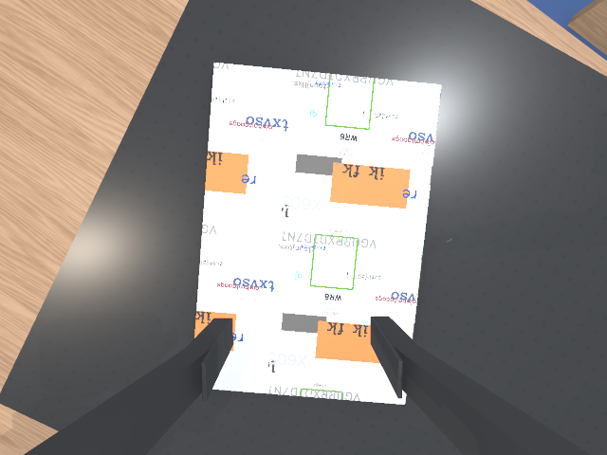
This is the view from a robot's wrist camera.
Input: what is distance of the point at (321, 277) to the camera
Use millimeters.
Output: 239 mm
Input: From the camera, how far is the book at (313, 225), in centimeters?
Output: 23.6 cm
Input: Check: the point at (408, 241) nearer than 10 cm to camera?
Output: No
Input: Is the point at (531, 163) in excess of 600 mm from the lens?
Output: No
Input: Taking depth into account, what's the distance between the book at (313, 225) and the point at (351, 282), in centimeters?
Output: 5.3 cm
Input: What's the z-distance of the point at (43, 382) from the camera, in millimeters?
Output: 251 mm
